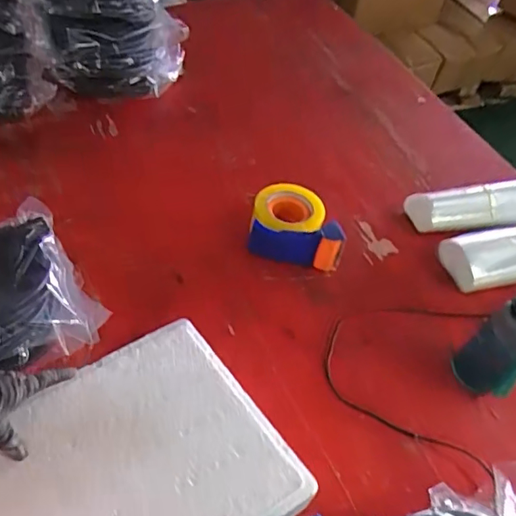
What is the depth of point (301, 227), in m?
0.850
